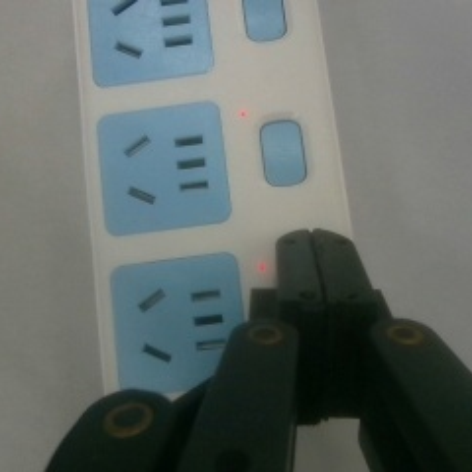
Someone behind the camera is looking at the blue switch. Which way should they turn their head to see the strip, right or left?
Answer:
left
Measuring horizontal pixel position from the image's left edge, is the blue switch nearer to that edge than the strip?
Answer:
no
